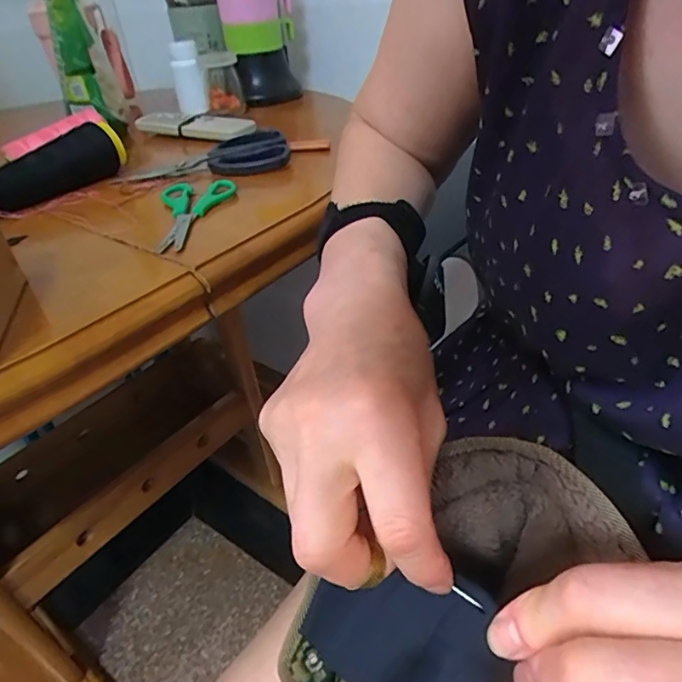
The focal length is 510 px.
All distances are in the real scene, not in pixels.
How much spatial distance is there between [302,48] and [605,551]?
789 millimetres

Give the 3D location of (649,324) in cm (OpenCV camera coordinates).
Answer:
(12.1, -0.6, 20.0)

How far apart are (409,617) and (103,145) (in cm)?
52.6

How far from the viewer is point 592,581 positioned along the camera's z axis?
6.24 inches

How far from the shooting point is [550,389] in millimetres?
312

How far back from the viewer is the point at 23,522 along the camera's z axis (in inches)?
31.94

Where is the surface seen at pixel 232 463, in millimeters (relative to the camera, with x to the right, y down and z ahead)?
(-219, 248, 1030)

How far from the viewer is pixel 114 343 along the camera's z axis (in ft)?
1.024

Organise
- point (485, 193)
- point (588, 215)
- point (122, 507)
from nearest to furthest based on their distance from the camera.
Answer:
point (588, 215) → point (485, 193) → point (122, 507)

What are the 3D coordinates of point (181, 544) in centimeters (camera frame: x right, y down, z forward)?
(-31.8, 40.6, 101.6)

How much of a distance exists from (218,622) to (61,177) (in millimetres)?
755

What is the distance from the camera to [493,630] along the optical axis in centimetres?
18.8

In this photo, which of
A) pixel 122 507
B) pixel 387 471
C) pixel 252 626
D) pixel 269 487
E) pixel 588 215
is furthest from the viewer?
pixel 269 487

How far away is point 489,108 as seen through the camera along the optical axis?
0.249 metres

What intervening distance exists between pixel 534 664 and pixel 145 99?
35.24 inches

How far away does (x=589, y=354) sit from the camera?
0.222 metres

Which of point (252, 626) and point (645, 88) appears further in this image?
point (252, 626)

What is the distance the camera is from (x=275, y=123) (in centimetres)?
75.6

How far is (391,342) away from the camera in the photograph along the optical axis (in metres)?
0.220

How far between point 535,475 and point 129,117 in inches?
25.09

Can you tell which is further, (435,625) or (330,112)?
(330,112)

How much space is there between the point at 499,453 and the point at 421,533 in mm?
104

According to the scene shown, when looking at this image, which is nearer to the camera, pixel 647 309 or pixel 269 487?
pixel 647 309
